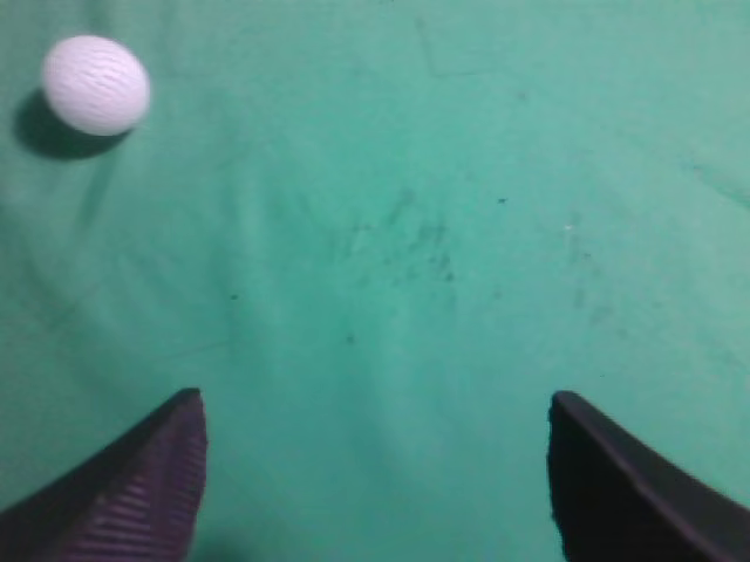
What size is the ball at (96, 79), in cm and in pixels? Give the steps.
Physical size ≈ 3.9 cm
Opposite edges: (96, 36), (96, 135)
Size in pixels = 135 - 36 = 99 px
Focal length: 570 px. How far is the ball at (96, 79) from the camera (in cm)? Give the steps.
Depth = focal length × physical size / size in pixels = 570 × 3.9 / 99 = 22.5 cm
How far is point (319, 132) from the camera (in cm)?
27.1
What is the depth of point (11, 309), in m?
0.246
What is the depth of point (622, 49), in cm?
28.6
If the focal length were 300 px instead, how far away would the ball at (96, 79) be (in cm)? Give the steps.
Depth = focal length × physical size / size in pixels = 300 × 3.9 / 99 = 11.8 cm
